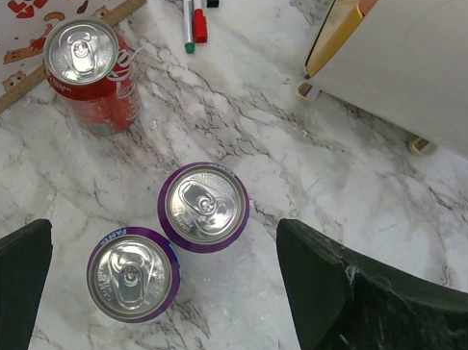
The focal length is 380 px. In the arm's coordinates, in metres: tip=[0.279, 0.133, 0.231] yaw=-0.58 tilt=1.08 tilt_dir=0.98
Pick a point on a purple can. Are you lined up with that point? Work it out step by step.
Purple can: at (202, 209)
Where the gripper would land if lowered straight down: (167, 238)
Gap right in the picture ≈ 0.023 m
Gap up in the picture ≈ 0.019 m
Picture right, in the arm's axes = (cos(yaw), sin(yaw)) = (cos(-0.58), sin(-0.58)) = (0.836, -0.548)
Picture up, in the arm's axes = (-sin(yaw), cos(yaw)) = (0.548, 0.836)
Move = gap right * picture right + gap up * picture up = 0.023 * (0.836, -0.548) + 0.019 * (0.548, 0.836) = (0.030, 0.003) m
Goal = tip + move = (0.279, 0.133) + (0.030, 0.003) = (0.309, 0.136) m
Distance to move = sqrt(0.030^2 + 0.003^2) = 0.030 m
Lined up (within 0.02 m)? 0.030 >= 0.02, so no
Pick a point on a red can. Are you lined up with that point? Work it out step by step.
Red can: at (87, 57)
Where the gripper would land if lowered straight down: (167, 238)
Gap right in the picture ≈ -0.057 m
Gap up in the picture ≈ 0.129 m
Picture right, in the arm's axes = (cos(yaw), sin(yaw)) = (cos(-0.58), sin(-0.58)) = (0.836, -0.548)
Picture up, in the arm's axes = (-sin(yaw), cos(yaw)) = (0.548, 0.836)
Move = gap right * picture right + gap up * picture up = -0.057 * (0.836, -0.548) + 0.129 * (0.548, 0.836) = (0.023, 0.139) m
Goal = tip + move = (0.279, 0.133) + (0.023, 0.139) = (0.302, 0.272) m
Distance to move = sqrt(0.023^2 + 0.139^2) = 0.141 m
Lined up (within 0.02 m)? 0.141 >= 0.02, so no
